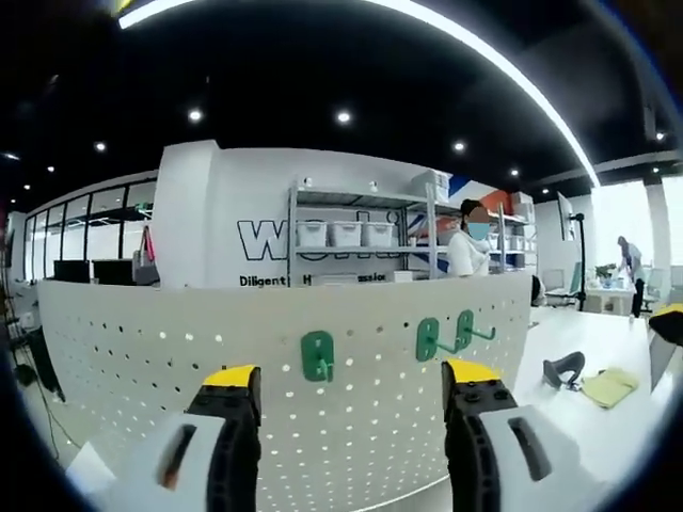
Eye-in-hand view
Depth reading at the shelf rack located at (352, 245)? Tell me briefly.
Roughly 2.17m from the viewpoint.

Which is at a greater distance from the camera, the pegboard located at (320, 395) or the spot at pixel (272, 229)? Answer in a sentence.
The spot at pixel (272, 229) is the farther one.

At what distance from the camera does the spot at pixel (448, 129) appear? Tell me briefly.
Close to 2.49m.

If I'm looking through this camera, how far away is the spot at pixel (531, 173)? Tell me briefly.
Roughly 3.19m from the viewpoint.

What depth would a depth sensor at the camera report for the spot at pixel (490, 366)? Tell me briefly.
Roughly 0.23m.

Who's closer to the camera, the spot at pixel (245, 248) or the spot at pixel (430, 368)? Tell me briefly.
the spot at pixel (430, 368)

